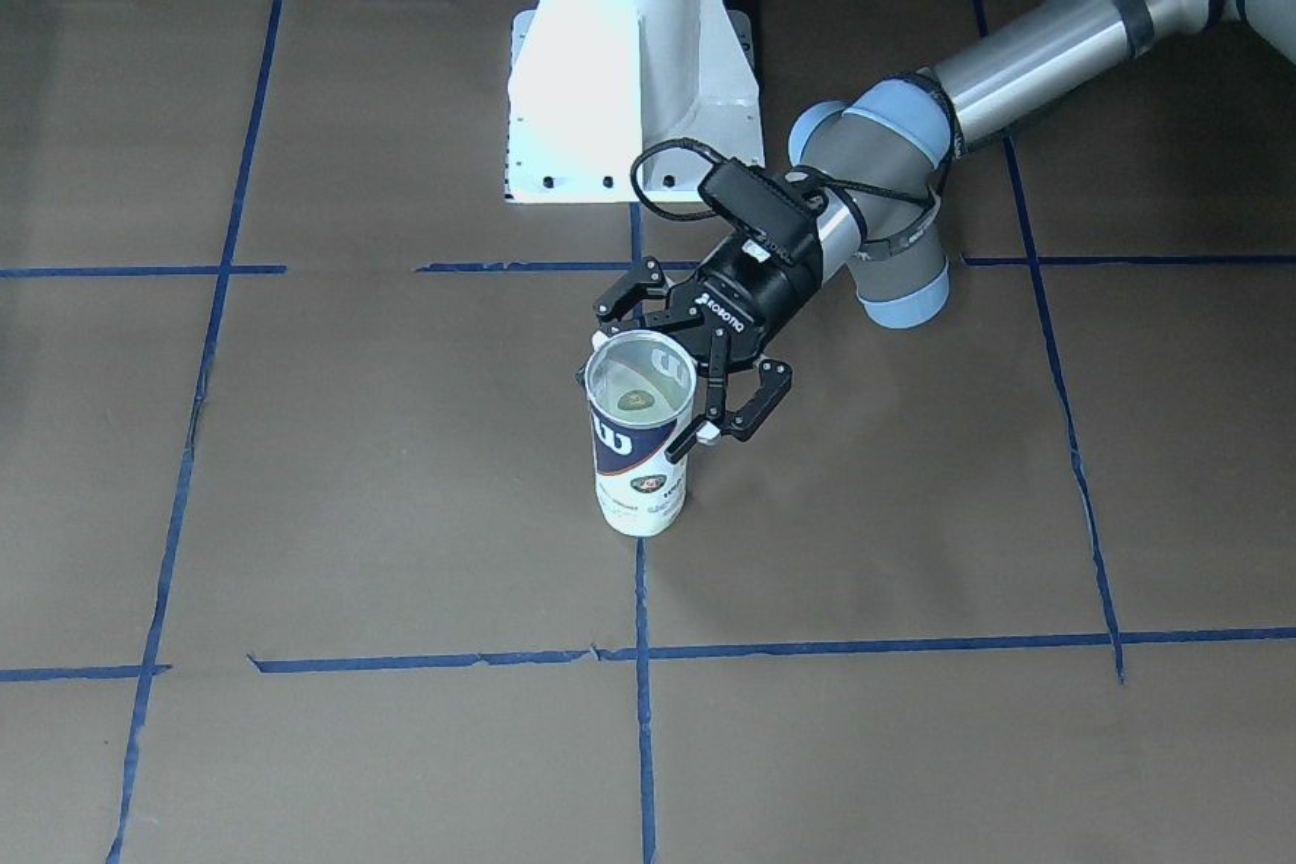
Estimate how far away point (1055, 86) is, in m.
0.858
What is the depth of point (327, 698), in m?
0.808
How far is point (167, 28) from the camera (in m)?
1.090
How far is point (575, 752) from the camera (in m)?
0.799
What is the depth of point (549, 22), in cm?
97.6
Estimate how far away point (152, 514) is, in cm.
86.4
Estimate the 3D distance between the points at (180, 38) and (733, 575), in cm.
84.8
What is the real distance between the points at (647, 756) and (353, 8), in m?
0.896
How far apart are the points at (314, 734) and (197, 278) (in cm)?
47.4
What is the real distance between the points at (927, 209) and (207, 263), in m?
0.680
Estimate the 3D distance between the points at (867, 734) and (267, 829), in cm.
46.9
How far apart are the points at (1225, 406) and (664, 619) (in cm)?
57.5
